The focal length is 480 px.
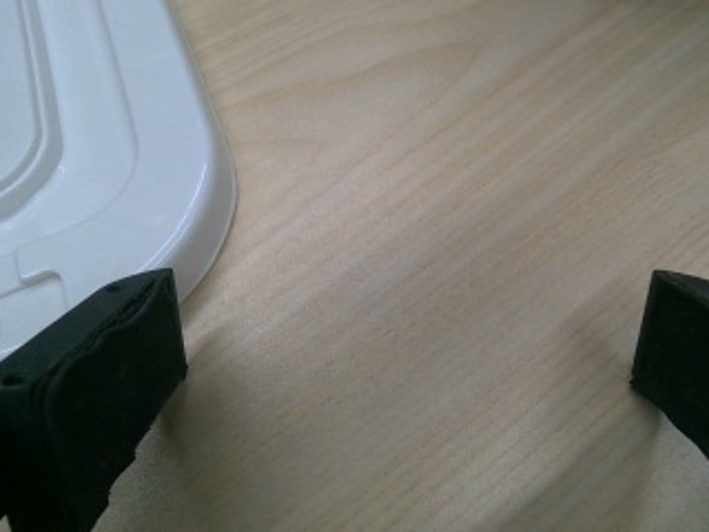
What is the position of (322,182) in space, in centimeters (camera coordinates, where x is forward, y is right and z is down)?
(12.0, -0.8, -2.1)

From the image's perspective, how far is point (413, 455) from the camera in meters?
0.09

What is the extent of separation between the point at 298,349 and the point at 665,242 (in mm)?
89

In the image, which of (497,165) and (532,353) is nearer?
(532,353)

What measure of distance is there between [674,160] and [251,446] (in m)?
0.12

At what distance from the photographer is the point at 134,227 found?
0.327 ft

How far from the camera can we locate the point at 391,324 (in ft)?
0.34

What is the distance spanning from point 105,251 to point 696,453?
0.12 m

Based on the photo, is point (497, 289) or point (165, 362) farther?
point (497, 289)

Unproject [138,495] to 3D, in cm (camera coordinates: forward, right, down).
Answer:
(9.0, -4.0, 4.3)

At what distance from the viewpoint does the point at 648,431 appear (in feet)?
0.30

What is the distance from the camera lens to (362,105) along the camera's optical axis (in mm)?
131

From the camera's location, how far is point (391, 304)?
10.5 centimetres

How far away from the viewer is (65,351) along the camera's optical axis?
0.201 ft

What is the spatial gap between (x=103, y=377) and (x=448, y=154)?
0.304ft

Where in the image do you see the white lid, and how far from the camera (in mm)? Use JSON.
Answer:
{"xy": [32, 167], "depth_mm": 112}

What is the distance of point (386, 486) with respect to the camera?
0.293ft
